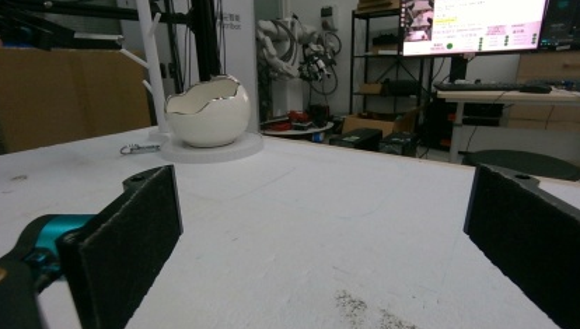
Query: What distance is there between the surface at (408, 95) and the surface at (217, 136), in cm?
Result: About 279.0 centimetres.
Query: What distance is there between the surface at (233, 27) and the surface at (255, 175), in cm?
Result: About 196.9 centimetres.
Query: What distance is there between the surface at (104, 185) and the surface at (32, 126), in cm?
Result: About 101.2 centimetres.
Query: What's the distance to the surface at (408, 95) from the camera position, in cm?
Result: About 288.2 centimetres.
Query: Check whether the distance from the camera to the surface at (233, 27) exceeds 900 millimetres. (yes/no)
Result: Yes.
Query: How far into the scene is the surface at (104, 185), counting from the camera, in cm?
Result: About 36.9 centimetres.
